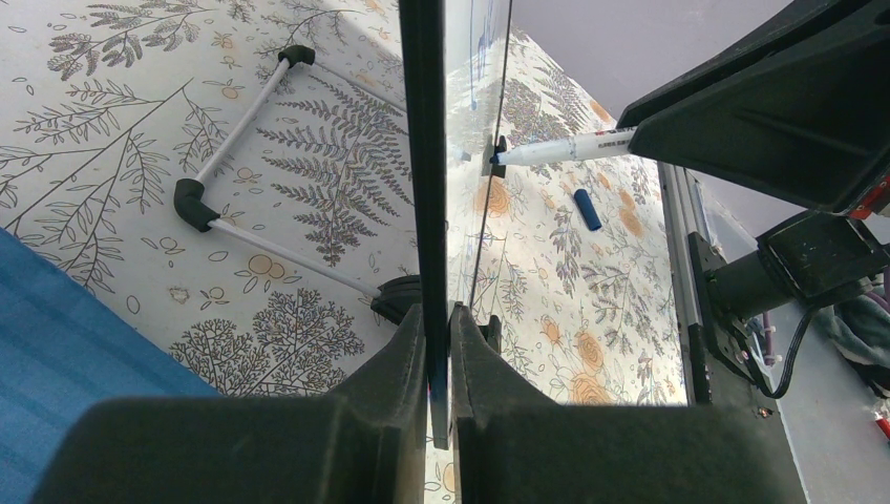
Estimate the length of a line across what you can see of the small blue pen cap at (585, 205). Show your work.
Real size ~ 4.5 cm
Opposite edges: (577, 189), (597, 230)
Size in the image = sqrt((597 - 577)**2 + (230 - 189)**2) = 46 px
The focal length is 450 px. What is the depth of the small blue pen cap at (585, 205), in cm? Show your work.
Distance from the camera = focal length * real size / size in the image = 450 * 4.5 / 46 = 44.0 cm
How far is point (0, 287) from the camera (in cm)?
13.8
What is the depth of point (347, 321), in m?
0.221
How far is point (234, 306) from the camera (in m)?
0.192
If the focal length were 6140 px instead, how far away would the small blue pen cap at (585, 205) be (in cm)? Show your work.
Distance from the camera = focal length * real size / size in the image = 6140 * 4.5 / 46 = 600.7 cm
